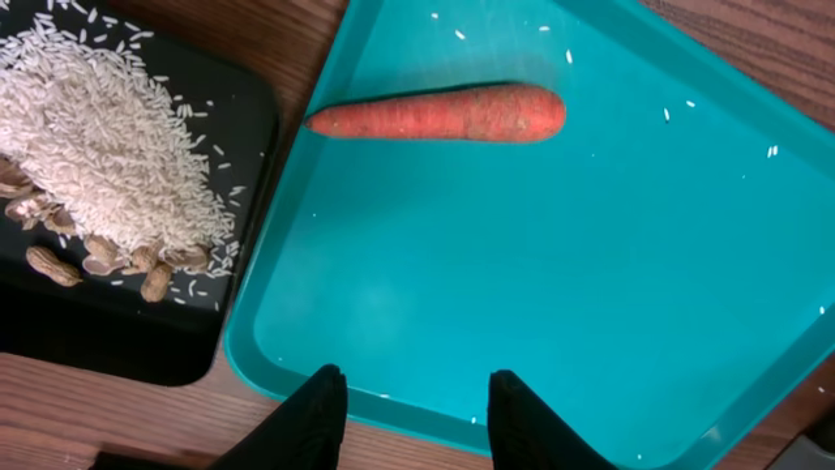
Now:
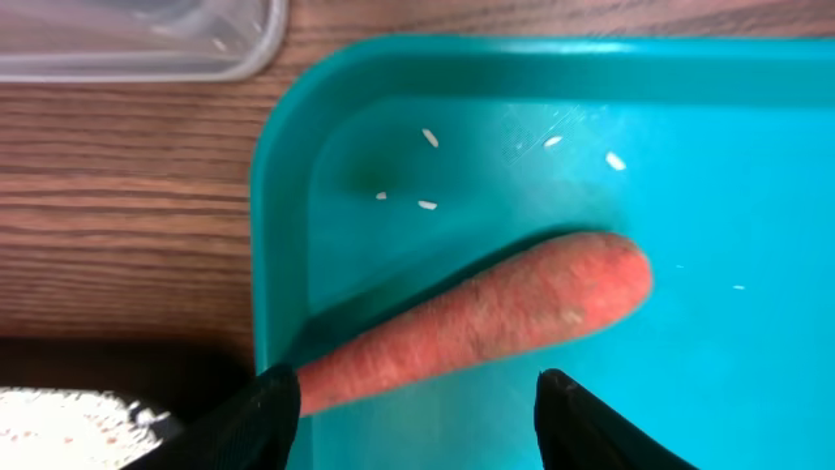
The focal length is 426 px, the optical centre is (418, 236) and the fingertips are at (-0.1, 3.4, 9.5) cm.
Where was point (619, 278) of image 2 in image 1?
[551, 114]
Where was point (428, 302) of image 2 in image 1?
[444, 91]
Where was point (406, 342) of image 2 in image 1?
[426, 108]
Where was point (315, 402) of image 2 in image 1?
[352, 127]
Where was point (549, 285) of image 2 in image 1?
[518, 103]
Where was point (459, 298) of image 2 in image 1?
[465, 94]
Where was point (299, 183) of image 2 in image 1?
out of view
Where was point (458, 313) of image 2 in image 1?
[463, 102]
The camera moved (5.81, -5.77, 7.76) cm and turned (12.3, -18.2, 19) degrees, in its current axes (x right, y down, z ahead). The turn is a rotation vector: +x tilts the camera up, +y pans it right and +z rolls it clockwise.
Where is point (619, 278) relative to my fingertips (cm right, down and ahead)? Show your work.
Match in image 1: (551, 114)
Lens distortion: small
With the camera's turn undone = (551, 114) rotated by (-12.3, 18.2, -19) degrees = (668, 134)
Disparity in y = 134 - 278 = -144 px
Pixels from centre = 134 - 236 = -102 px
Depth = (focal length * move down - pixels from centre * move ahead) / disparity = (426 * (-5.77) - (-102) * 7.76) / (-144) = (-2458.02 - (-791.52)) / (-144) = -1666.5 / (-144) = 11.6 cm
Right of the camera = (x - centre x) * depth / focal length = (619 - 418) * 11.6 / 426 = 5.5 cm
Down from the camera = (y - centre y) * depth / focal length = (278 - 236) * 11.6 / 426 = 1.1 cm
From the fingertips = (right, down, depth) - fingertips = (5.5, 1.1, 11.6) - (-0.1, 3.4, 9.5) = (5.6, -2.3, 2.1) cm
Between the fingers? no
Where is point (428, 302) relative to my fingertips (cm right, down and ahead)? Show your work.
Match in image 1: (444, 91)
Lens distortion: small
With the camera's turn undone = (444, 91) rotated by (-12.3, 18.2, -19) degrees = (545, 159)
Disparity in y = 159 - 302 = -143 px
Pixels from centre = 159 - 236 = -77 px
Depth = (focal length * move down - pixels from centre * move ahead) / disparity = (426 * (-5.77) - (-77) * 7.76) / (-143) = (-2458.02 - (-597.52)) / (-143) = -1860.5 / (-143) = 13.0 cm
Right of the camera = (x - centre x) * depth / focal length = (428 - 418) * 13.0 / 426 = 0.3 cm
Down from the camera = (y - centre y) * depth / focal length = (302 - 236) * 13.0 / 426 = 2.0 cm
From the fingertips = (right, down, depth) - fingertips = (0.3, 2.0, 13.0) - (-0.1, 3.4, 9.5) = (0.4, -1.4, 3.5) cm
Between the fingers? no
